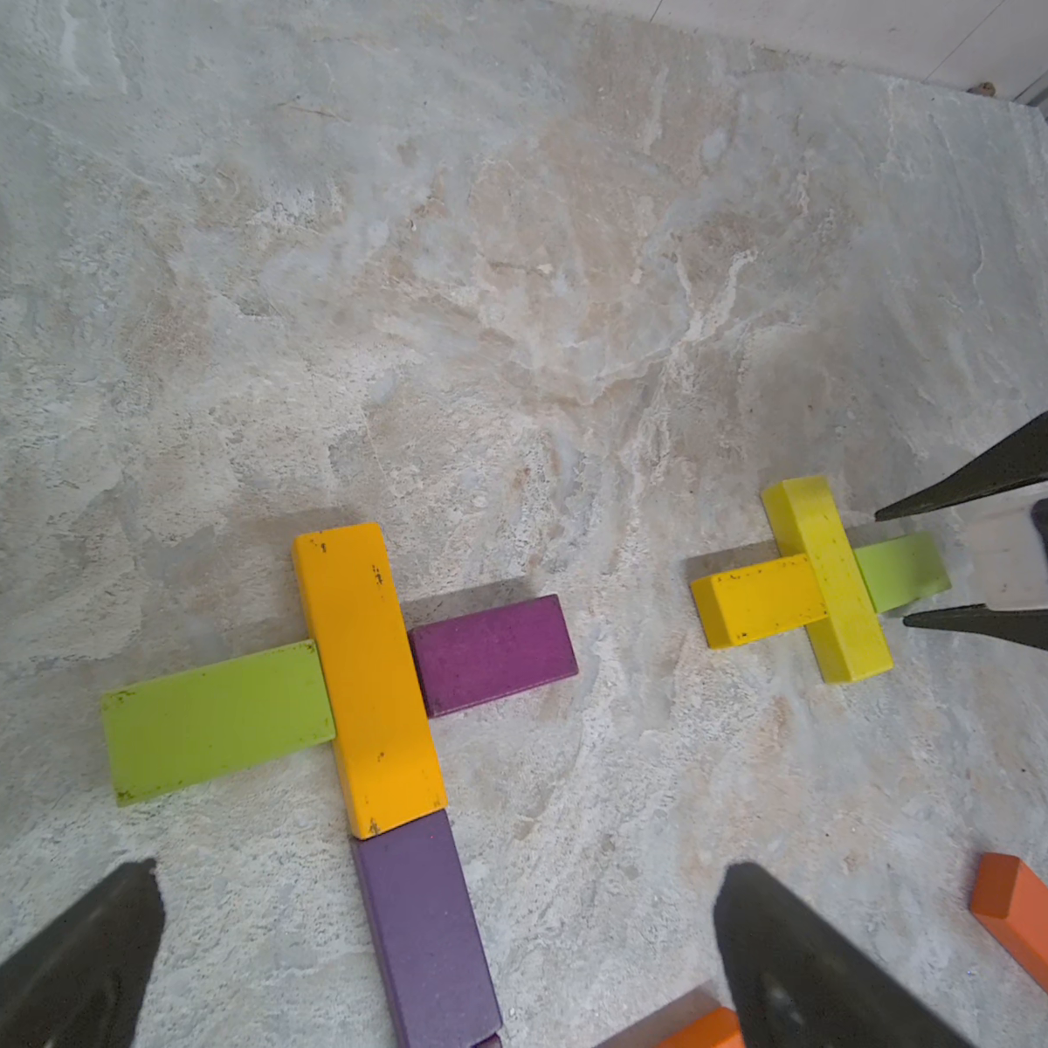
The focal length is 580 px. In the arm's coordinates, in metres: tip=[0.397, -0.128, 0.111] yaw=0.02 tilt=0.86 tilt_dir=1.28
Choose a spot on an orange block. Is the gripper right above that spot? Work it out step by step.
Orange block: at (1037, 944)
Where the gripper would land: (340, 832)
Gap right in the picture ≈ 0.297 m
Gap up in the picture ≈ -0.050 m
Picture right, in the arm's axes = (cos(yaw), sin(yaw)) = (cos(0.02), sin(0.02)) = (1.000, 0.020)
Picture up, in the arm's axes = (-sin(yaw), cos(yaw)) = (-0.020, 1.000)
Move = gap right × picture right + gap up × picture up = 0.297 × (1.000, 0.020) + (-0.050) × (-0.020, 1.000) = (0.298, -0.044) m
New position = tip + move = (0.397, -0.128) + (0.298, -0.044) = (0.695, -0.172) m
Length of the move = √(0.298² + (-0.044)²) = 0.301 m
Lined up (within 0.02 m)? 0.301 ≥ 0.02, so no
